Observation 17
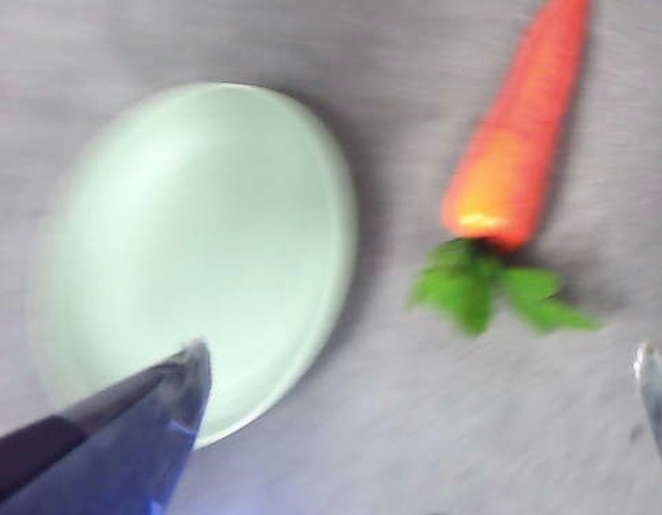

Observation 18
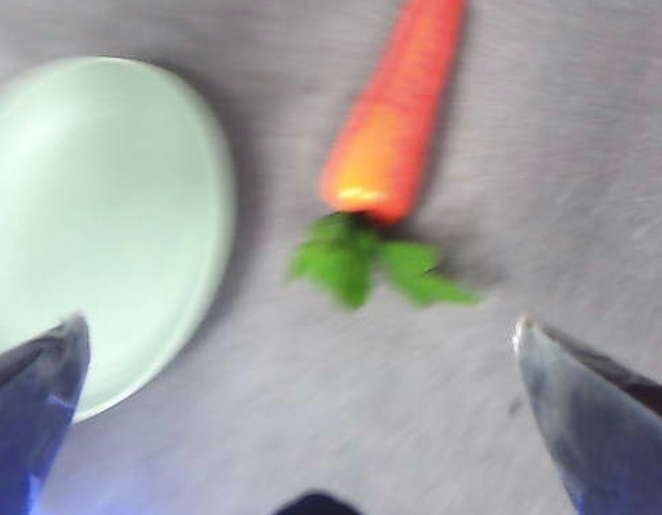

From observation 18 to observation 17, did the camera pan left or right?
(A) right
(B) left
B
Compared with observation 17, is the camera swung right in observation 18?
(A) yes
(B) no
A
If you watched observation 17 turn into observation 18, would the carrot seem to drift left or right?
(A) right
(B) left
B
